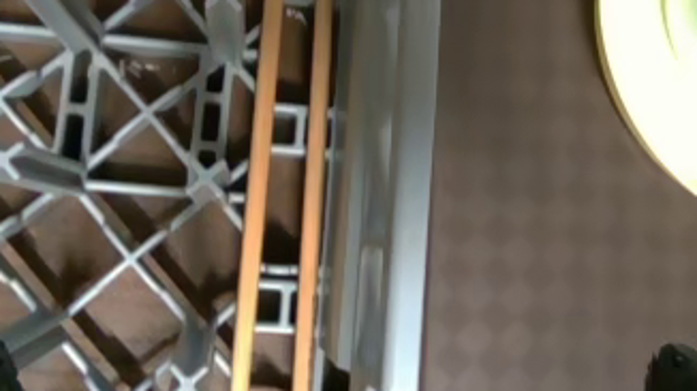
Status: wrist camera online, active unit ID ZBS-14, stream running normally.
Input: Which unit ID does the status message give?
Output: The status message gives the unit ID ZBS-14.
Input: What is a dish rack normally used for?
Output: Holding dishes while they dry
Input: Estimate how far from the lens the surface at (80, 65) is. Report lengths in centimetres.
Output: The camera sees the surface at (80, 65) at a depth of 25.7 centimeters.
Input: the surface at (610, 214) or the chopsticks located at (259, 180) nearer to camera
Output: Out of the surface at (610, 214) and the chopsticks located at (259, 180), closest to the camera is the chopsticks located at (259, 180).
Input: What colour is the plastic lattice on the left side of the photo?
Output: Grey
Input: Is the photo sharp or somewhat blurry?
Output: Somewhat blurry
